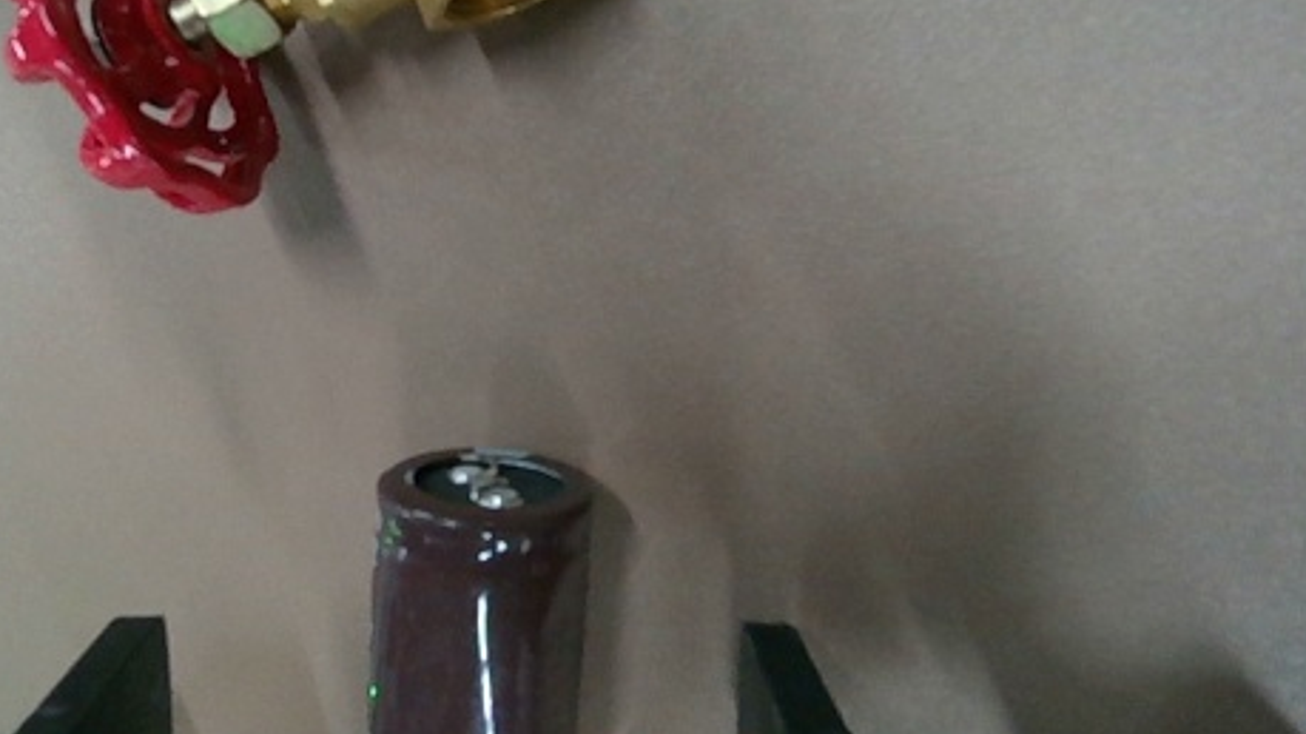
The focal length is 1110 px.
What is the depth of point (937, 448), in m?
0.139
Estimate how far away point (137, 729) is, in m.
0.143
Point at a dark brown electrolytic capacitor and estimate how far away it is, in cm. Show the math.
Position in the image: (485, 527)
Edge pixels: (370, 688), (574, 696)
Size in pixels = sqrt((574 - 370)^2 + (696 - 688)^2) = 204 px
Physical size ≈ 2.9 cm
Distance from the camera = focal length * physical size / size in pixels = 1110 * 2.9 / 204 = 15.8 cm
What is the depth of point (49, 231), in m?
0.208
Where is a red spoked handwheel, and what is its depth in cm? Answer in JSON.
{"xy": [180, 129], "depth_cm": 14.8}
